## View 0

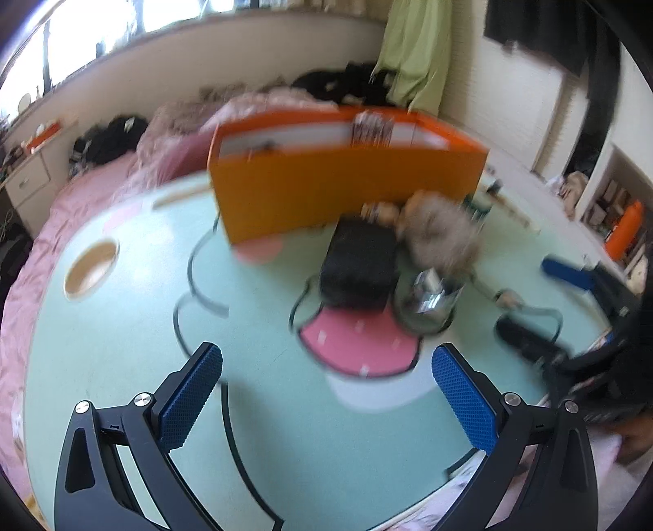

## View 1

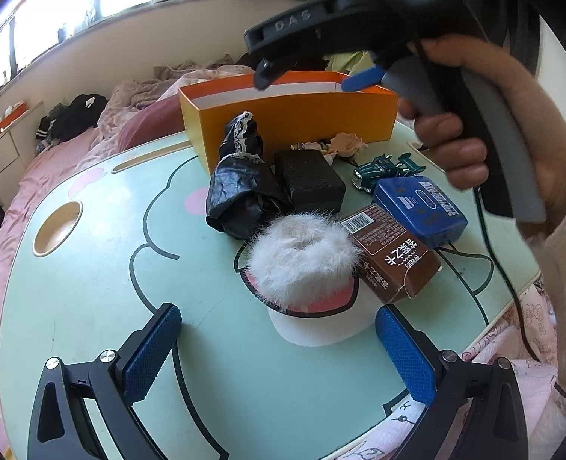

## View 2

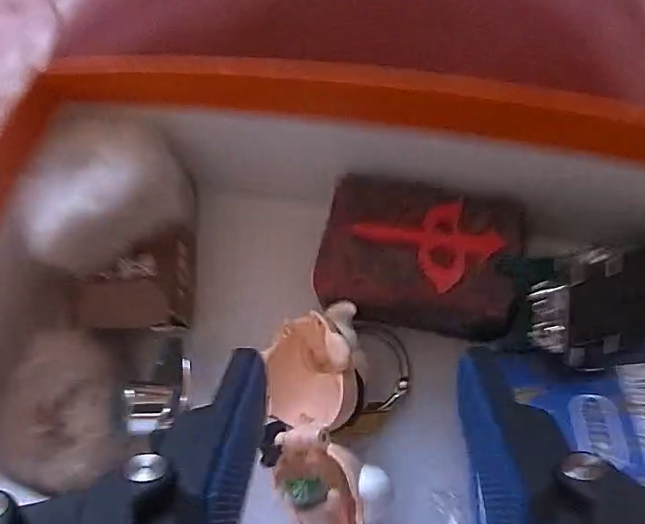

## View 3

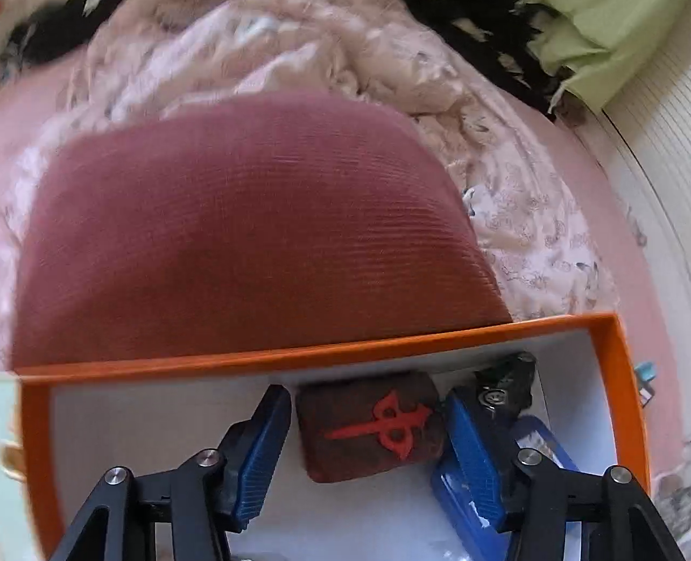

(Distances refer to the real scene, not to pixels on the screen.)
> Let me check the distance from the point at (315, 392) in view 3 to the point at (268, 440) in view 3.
approx. 3.5 centimetres
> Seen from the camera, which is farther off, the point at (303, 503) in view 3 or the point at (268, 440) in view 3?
the point at (303, 503) in view 3
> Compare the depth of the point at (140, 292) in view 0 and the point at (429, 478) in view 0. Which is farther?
the point at (140, 292) in view 0
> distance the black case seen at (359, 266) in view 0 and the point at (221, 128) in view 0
approx. 21.6 centimetres
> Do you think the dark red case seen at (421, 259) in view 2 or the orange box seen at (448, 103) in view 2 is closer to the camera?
the orange box
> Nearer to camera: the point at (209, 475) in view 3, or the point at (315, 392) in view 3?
the point at (209, 475) in view 3
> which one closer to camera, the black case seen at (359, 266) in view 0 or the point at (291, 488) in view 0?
the point at (291, 488) in view 0
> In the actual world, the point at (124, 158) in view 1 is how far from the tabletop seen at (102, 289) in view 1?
approx. 18.3 centimetres
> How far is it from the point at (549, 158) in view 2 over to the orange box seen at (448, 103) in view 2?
approx. 3.2 centimetres
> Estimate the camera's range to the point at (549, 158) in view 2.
approx. 13.4 centimetres
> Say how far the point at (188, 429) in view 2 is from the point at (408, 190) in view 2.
approx. 9.8 centimetres
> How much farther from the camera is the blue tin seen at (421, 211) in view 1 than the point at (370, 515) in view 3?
3.3 centimetres
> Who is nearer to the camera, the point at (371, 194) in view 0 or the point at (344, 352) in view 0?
the point at (344, 352) in view 0
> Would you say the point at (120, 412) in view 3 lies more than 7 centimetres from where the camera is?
yes
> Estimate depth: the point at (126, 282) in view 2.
approx. 16.4 centimetres
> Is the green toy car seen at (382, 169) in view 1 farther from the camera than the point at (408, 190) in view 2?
yes
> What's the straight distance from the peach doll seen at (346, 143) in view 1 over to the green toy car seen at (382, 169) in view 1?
approx. 5.8 centimetres
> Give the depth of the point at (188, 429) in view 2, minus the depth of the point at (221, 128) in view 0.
-12.6 centimetres
